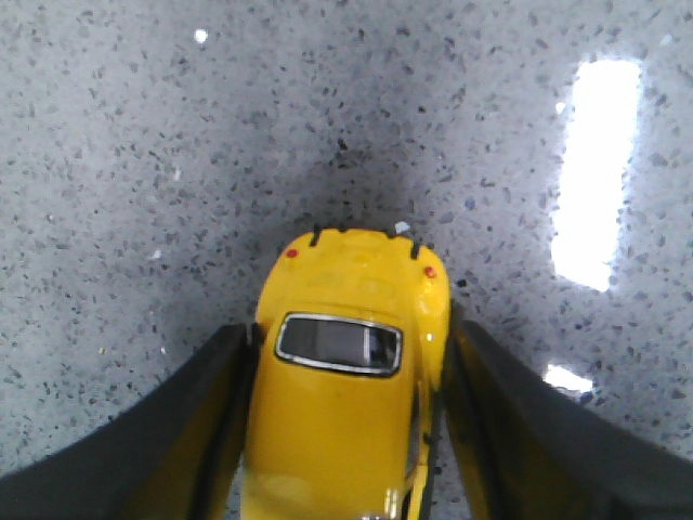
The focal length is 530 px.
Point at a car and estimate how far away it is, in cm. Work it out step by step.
Position in the image: (354, 303)
Opposite edges: (258, 370), (440, 386)
Apparent size = sqrt((440 - 258)^2 + (386 - 370)^2) = 183 px
Real size: about 4.1 cm
Distance = focal length * real size / apparent size = 530 * 4.1 / 183 = 11.9 cm
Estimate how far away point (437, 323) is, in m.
0.117
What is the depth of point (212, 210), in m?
0.149
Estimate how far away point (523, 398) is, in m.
0.084
